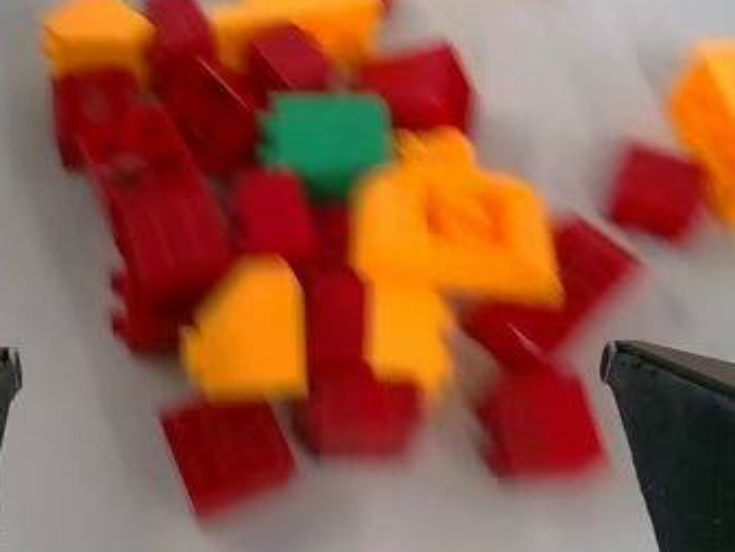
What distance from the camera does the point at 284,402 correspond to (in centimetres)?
23.7

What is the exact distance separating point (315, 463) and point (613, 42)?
197 mm

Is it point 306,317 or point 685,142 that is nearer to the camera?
point 306,317

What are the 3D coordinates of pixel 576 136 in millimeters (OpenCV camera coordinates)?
(70, -47, 302)

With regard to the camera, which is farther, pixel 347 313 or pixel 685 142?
pixel 685 142

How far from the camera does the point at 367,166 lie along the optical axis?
0.821 ft

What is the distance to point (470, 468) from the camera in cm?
24.1

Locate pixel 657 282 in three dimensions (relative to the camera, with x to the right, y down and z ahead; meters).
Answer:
(0.088, 0.002, 0.272)

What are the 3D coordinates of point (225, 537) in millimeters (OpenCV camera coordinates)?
(-38, 70, 226)

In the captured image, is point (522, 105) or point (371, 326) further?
point (522, 105)

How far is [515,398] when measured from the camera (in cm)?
22.9

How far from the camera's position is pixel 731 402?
81 millimetres

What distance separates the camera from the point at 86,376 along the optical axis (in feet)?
0.802

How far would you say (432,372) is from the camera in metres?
0.217

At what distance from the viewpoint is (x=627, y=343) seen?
0.353 feet

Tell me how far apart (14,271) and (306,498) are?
115 mm

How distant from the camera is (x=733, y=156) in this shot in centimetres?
27.8

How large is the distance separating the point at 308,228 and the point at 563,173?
0.101 metres

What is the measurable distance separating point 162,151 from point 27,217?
0.191 feet

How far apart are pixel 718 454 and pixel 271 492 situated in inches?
6.55
